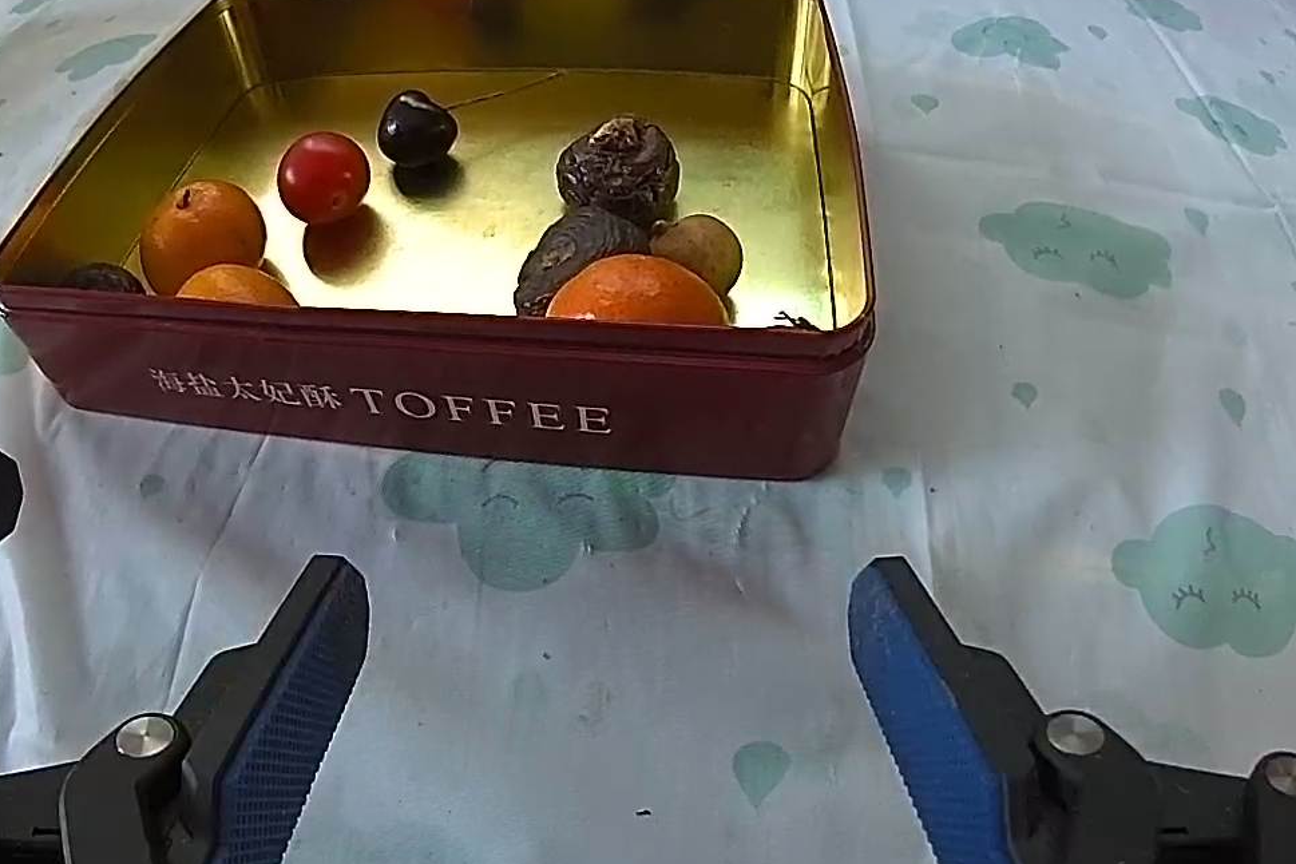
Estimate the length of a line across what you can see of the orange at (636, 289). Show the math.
Physical span ~ 3.4 cm
Opposite edges: (563, 286), (717, 293)
Apparent span = sqrt((717 - 563)**2 + (293 - 286)**2) = 154 px
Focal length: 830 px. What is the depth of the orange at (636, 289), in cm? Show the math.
Distance from the camera = focal length * physical span / apparent span = 830 * 3.4 / 154 = 18.3 cm
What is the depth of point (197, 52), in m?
0.281
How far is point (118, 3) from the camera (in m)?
0.425
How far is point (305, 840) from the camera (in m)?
0.142
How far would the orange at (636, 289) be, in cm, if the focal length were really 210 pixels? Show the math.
Distance from the camera = focal length * physical span / apparent span = 210 * 3.4 / 154 = 4.6 cm
